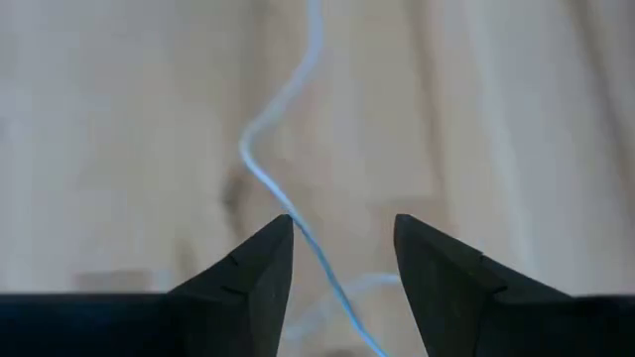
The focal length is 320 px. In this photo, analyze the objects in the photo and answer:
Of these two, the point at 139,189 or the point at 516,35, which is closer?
the point at 139,189

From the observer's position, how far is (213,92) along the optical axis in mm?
206

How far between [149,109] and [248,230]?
10.1 centimetres

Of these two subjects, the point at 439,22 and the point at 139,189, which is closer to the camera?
the point at 139,189

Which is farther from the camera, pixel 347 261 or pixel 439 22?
pixel 439 22

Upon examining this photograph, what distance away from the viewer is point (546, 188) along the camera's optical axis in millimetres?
204

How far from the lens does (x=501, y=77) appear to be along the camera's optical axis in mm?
215

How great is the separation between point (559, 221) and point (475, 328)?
0.19 m

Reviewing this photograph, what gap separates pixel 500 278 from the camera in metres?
0.06

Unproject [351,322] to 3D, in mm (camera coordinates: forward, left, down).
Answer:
(188, -21, 86)

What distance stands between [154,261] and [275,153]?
0.320ft

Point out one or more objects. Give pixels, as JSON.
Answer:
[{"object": "cable", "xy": [260, 170]}]

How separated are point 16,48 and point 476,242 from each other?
0.32 m

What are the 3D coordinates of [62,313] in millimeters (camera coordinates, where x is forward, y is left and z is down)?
(32, 26, 14)

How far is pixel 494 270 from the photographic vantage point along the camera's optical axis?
66 millimetres

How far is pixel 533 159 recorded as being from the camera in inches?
8.13

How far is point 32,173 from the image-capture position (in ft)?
0.64

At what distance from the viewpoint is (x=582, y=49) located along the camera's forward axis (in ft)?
0.72
